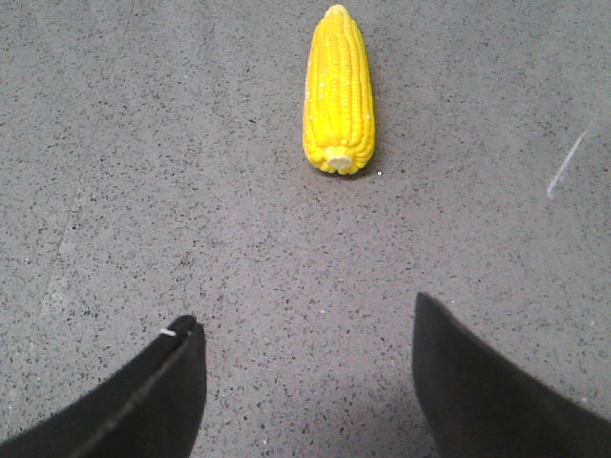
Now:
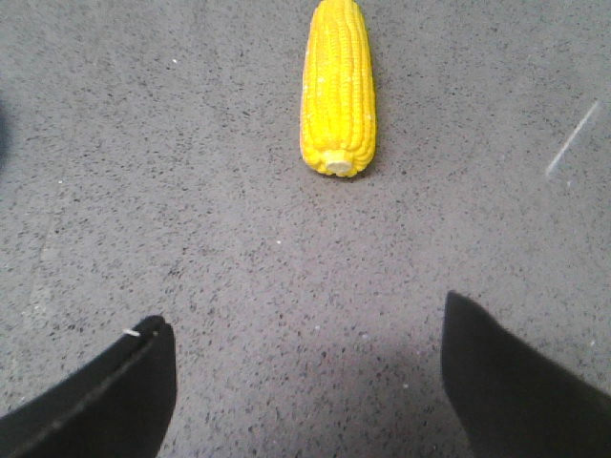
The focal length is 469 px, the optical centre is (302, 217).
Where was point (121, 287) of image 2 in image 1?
[135, 276]
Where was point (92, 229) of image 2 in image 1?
[107, 225]
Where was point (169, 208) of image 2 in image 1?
[180, 205]
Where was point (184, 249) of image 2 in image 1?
[194, 242]
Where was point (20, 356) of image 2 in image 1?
[37, 340]
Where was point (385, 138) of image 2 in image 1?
[384, 141]
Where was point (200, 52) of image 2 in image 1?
[209, 68]
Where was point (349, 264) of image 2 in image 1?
[352, 254]
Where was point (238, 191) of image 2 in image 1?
[245, 189]
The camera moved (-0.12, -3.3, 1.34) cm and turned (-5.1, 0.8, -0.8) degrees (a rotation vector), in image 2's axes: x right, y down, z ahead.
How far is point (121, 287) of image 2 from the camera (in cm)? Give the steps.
Same point in image 1: (135, 276)
Lens distortion: small
Corrected for the turn = (135, 276) rotated by (5.1, -0.8, 0.8) degrees = (128, 232)
Parallax in y = 232 − 287 = -55 px
Pixels from centre = 232 − 217 = 15 px
Depth = (focal length × move down − pixels from centre × move ahead) / parallax = (469 × (-3.3) − 15 × 1.34) / (-55) = (-1547.7 − 20.1) / (-55) = -1567.8 / (-55) = 28.5 cm
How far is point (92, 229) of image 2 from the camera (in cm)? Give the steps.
Same point in image 1: (107, 225)
Lens distortion: small
Corrected for the turn = (107, 225) rotated by (5.1, -0.8, 0.8) degrees = (99, 180)
Parallax in y = 180 − 229 = -49 px
Pixels from centre = 180 − 217 = -37 px
Depth = (focal length × move down − pixels from centre × move ahead) / parallax = (469 × (-3.3) − (-37) × 1.34) / (-49) = (-1547.7 − (-49.58)) / (-49) = -1498.12 / (-49) = 30.6 cm
